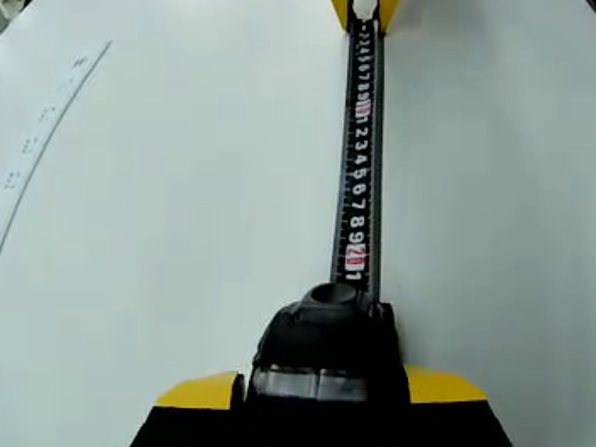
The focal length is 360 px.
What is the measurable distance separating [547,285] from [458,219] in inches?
2.48

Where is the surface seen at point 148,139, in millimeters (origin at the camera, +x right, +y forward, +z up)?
(-118, 258, 63)

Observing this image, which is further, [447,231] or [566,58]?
[566,58]

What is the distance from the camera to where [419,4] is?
273mm

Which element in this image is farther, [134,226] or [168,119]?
[168,119]

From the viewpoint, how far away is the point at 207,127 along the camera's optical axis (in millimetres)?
249

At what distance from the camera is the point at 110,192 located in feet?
0.798

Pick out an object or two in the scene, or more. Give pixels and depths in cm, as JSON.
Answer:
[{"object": "blade", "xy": [358, 158], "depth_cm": 21.0}, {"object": "case", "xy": [324, 403], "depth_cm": 8.2}]

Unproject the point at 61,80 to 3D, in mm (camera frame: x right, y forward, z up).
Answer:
(-298, 350, 167)

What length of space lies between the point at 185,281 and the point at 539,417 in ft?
0.666

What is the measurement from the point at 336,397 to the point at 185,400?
42 mm

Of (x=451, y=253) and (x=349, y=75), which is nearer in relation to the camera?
(x=451, y=253)

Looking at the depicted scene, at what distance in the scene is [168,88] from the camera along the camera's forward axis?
28.2 cm

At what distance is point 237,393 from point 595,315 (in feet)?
0.588

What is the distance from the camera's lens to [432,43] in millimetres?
245

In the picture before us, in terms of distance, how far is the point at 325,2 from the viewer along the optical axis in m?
0.298

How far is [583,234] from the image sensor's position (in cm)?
15.9

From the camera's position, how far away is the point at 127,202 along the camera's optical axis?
0.235m
